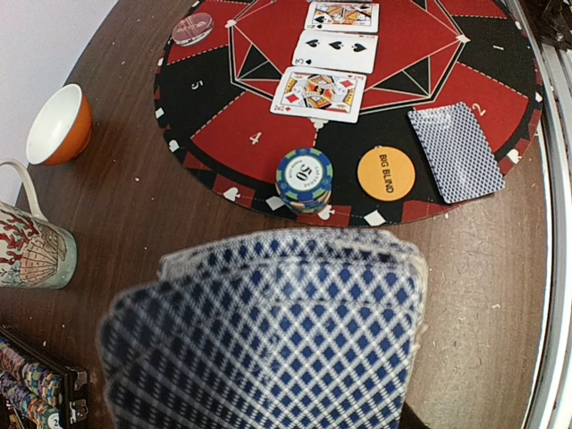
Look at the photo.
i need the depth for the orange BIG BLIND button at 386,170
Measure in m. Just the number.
0.239

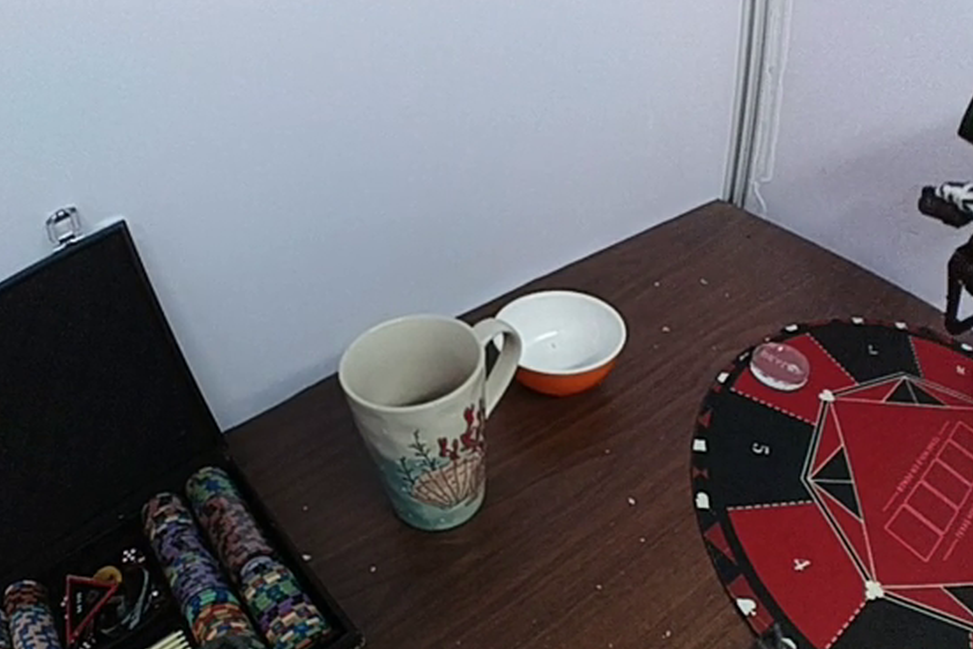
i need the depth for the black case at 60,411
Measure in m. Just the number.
0.368

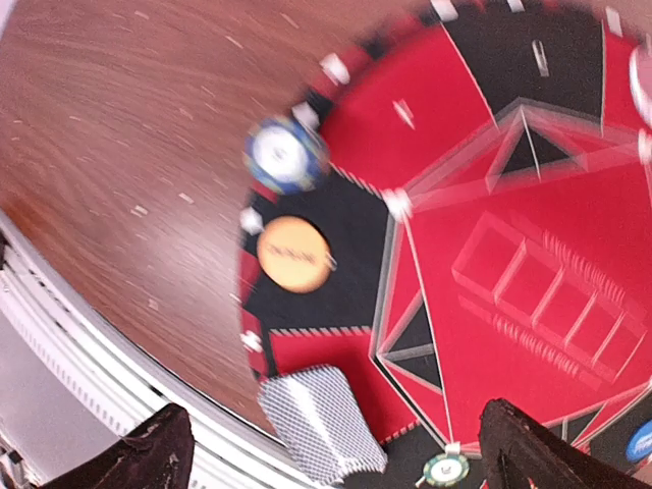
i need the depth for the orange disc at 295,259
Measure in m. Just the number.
0.239

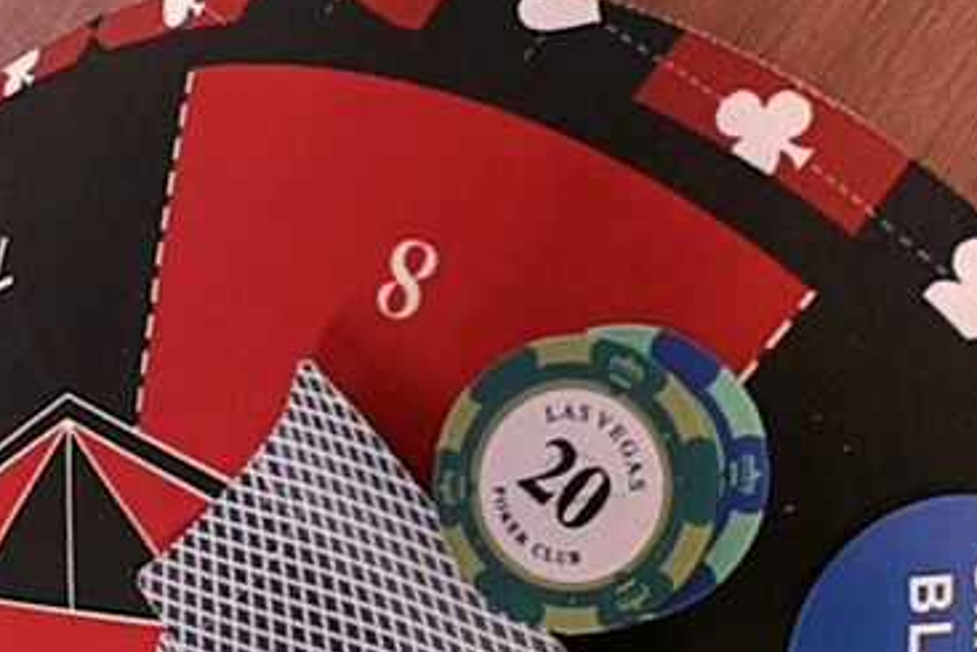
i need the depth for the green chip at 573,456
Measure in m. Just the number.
0.118

